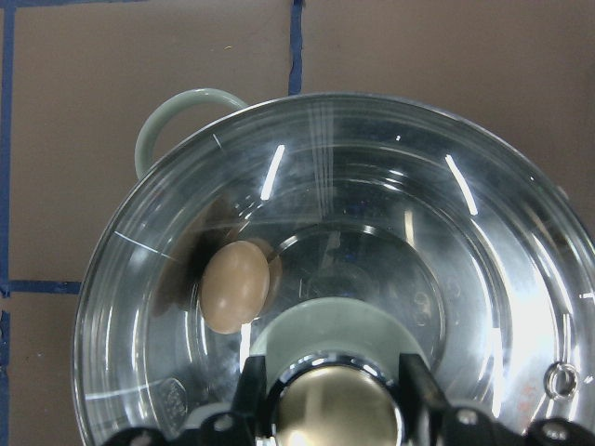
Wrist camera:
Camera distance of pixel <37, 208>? Depth: 0.354 m.
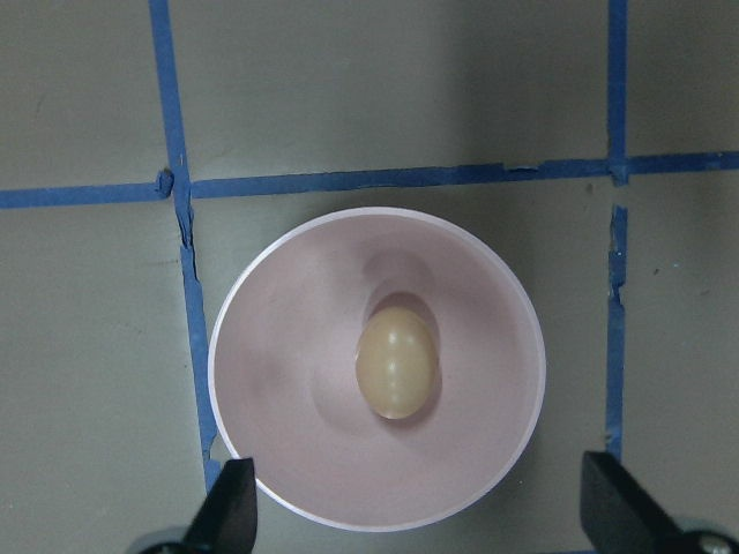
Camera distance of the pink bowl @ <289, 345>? Depth: 0.268 m.
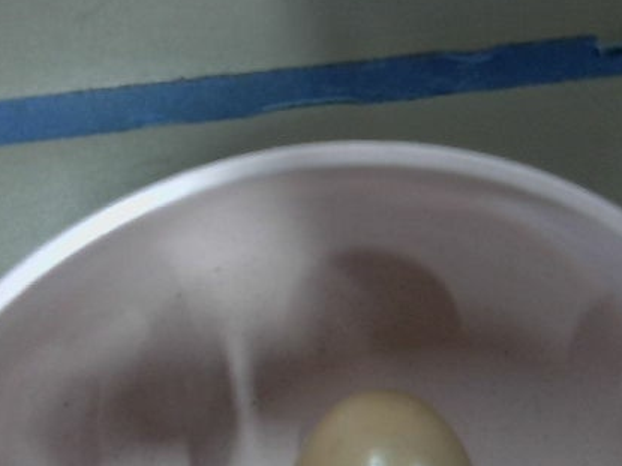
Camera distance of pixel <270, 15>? Depth: 0.157 m.
